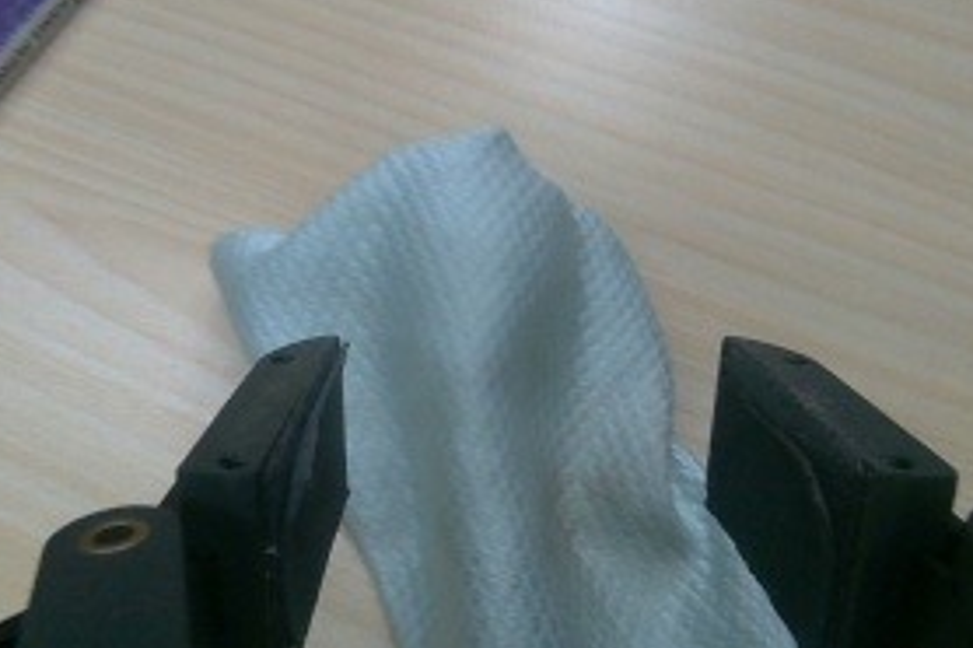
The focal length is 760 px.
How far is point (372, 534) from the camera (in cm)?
14.8
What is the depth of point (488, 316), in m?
0.144
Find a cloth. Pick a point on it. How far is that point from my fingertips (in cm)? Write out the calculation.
Where the fingertips would meet: pixel (520, 384), depth ≈ 11.2 cm
Cloth: pixel (593, 639), depth ≈ 13.5 cm
Forward = object depth − fingertip depth = 13.5 − 11.2 = 2.3 cm
Right of the fingertips ≈ 1.5 cm
Down from the fingertips ≈ 4.7 cm
Total distance = √(forward² + right² + down²) = √(2.3² + 1.5² + 4.7²) = 5.4 cm
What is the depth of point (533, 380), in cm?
14.9
